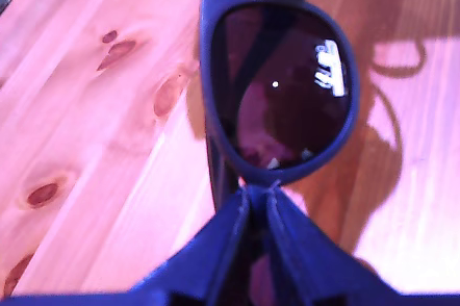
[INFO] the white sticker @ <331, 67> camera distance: 14 centimetres
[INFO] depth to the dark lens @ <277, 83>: 14 centimetres
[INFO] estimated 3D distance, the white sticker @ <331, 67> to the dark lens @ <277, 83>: 2 centimetres
